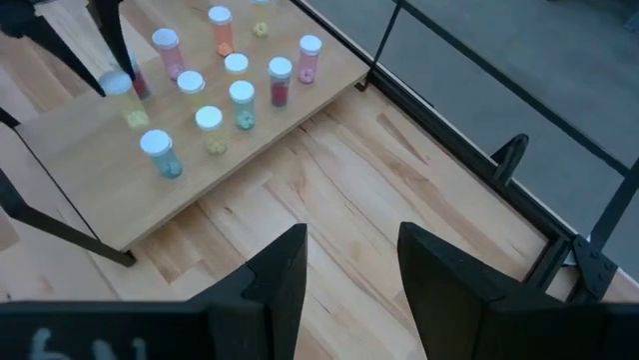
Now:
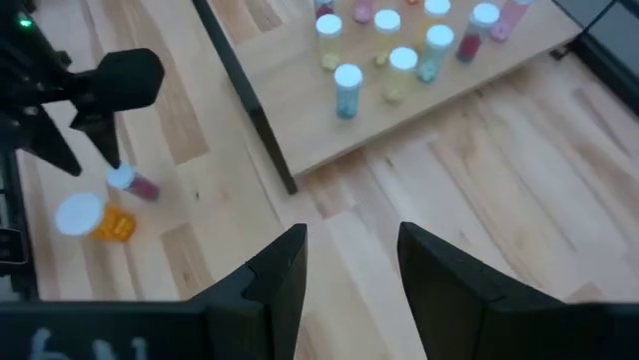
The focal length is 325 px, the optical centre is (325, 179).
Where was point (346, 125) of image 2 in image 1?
[174, 184]
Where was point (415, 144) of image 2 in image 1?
[252, 186]
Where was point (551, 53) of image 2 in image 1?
[355, 86]
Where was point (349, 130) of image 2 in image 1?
[178, 188]
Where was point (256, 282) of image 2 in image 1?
on the gripper
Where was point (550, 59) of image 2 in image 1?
[356, 91]
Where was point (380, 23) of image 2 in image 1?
[183, 85]
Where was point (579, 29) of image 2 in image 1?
[367, 65]
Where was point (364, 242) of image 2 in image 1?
hidden
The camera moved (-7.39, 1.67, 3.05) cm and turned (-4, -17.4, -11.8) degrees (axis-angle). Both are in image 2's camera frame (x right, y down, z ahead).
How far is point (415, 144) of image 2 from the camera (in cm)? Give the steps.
Match in image 1: (252, 186)
Lens distortion: small
Corrected for the turn = (252, 186) rotated by (4, 17.4, 11.8) degrees = (354, 159)
Shift in x = 354 - 415 = -61 px
Pixels from centre = 354 - 325 = 29 px
Depth = (focal length × move right - pixels from centre × move ahead) / shift = (325 × (-7.39) - 29 × 3.05) / (-61) = (-2401.75 - 88.45) / (-61) = -2490.2 / (-61) = 40.8 cm
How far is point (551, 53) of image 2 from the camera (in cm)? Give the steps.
Match in image 1: (355, 86)
Lens distortion: small
Corrected for the turn = (355, 86) rotated by (4, 17.4, 11.8) degrees = (486, 71)
Shift in x = 486 - 551 = -65 px
Pixels from centre = 486 - 325 = 161 px
Depth = (focal length × move right - pixels from centre × move ahead) / shift = (325 × (-7.39) - 161 × 3.05) / (-65) = (-2401.75 - 491.05) / (-65) = -2892.8 / (-65) = 44.5 cm
